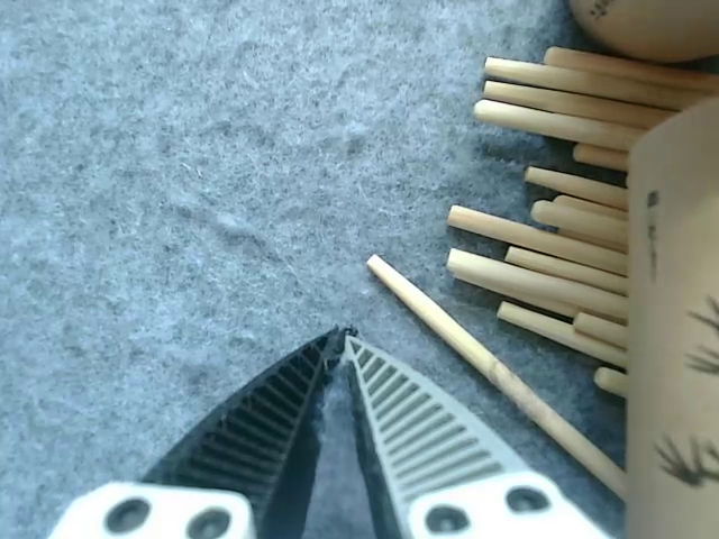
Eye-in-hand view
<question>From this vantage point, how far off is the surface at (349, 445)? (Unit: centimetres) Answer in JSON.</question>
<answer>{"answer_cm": 12.9}</answer>
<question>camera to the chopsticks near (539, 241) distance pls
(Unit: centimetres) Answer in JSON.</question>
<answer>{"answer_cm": 12.7}</answer>
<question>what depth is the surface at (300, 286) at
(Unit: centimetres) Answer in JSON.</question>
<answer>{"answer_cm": 13.8}</answer>
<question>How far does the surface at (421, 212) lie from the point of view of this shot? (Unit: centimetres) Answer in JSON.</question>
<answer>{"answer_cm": 13.6}</answer>
